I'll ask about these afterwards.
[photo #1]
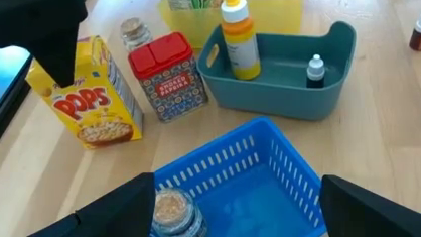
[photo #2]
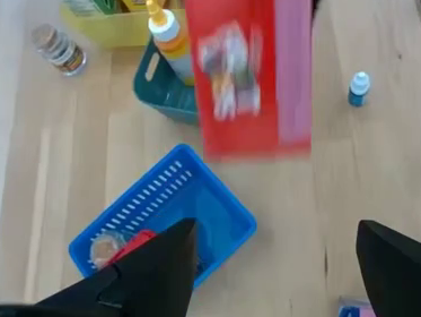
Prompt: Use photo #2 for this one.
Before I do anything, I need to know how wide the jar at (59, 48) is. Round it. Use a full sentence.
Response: The physical width of the jar at (59, 48) comes out to 4 centimetres.

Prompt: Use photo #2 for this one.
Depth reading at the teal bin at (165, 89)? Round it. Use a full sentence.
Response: The range from the camera to the teal bin at (165, 89) is 43 centimetres.

